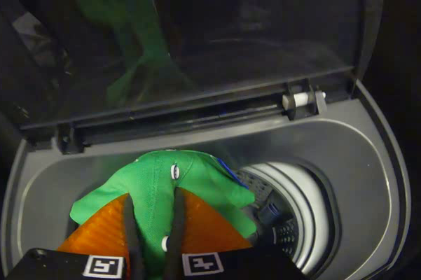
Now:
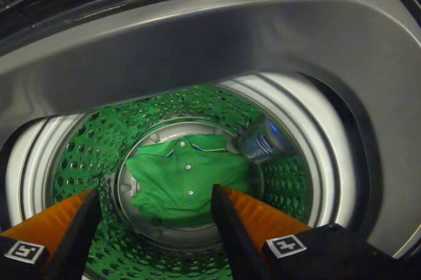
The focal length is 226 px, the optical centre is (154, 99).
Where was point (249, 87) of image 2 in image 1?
[262, 173]
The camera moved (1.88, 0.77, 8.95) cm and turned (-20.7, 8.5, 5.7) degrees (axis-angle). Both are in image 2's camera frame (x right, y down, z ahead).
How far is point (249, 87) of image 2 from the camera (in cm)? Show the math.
Match in image 1: (262, 173)
Lens distortion: too large to triangulate
Depth by eye ≈ 15.1 cm
